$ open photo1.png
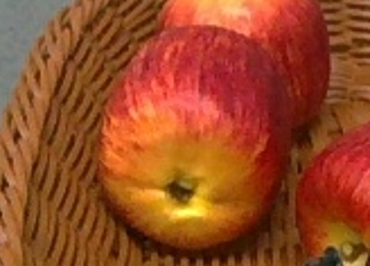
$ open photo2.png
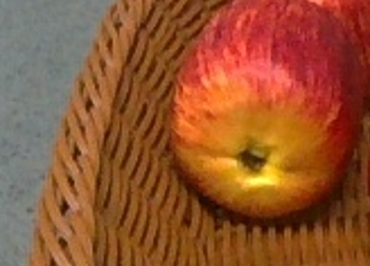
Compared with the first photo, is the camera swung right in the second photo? no
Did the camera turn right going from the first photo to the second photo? no
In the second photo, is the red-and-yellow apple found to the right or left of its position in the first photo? right
